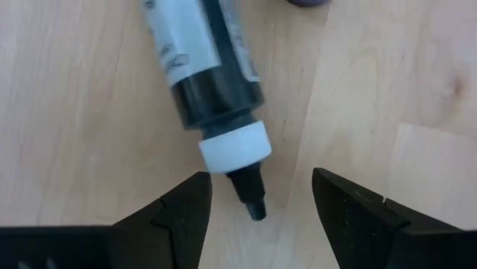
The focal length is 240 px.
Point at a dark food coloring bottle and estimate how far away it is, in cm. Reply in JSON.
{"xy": [203, 52], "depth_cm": 8.6}
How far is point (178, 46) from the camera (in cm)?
8.6
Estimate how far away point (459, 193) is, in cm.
12.4
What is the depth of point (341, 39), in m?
0.119
